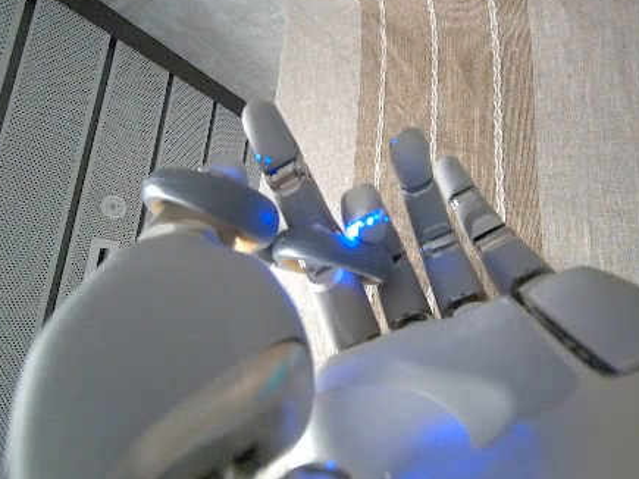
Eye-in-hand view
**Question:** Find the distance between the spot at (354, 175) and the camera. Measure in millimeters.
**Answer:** Estimated at 638 millimeters.

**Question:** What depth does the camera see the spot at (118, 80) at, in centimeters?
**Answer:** It's 125.2 centimeters away.

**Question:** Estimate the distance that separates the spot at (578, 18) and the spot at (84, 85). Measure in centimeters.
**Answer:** roughly 135.5 centimeters

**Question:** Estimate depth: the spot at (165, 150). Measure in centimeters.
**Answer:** It's about 136.0 centimeters away.

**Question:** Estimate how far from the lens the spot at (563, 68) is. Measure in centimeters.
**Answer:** The camera is 44.4 centimeters from the spot at (563, 68).

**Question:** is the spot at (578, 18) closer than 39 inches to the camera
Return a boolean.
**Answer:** true

